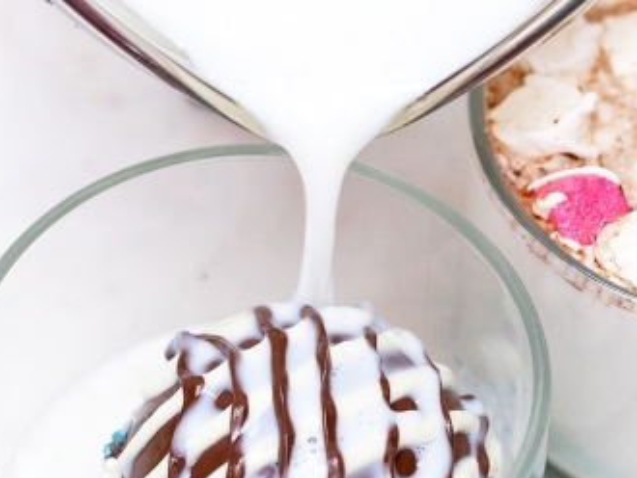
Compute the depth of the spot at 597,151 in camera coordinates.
45.2 cm.
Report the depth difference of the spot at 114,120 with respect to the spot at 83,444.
Estimated 7.5 cm.
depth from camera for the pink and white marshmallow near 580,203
Its depth is about 43.6 cm.
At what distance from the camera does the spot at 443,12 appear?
41.8 cm from the camera.
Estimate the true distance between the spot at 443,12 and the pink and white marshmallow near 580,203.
That's roughly 4.2 cm.
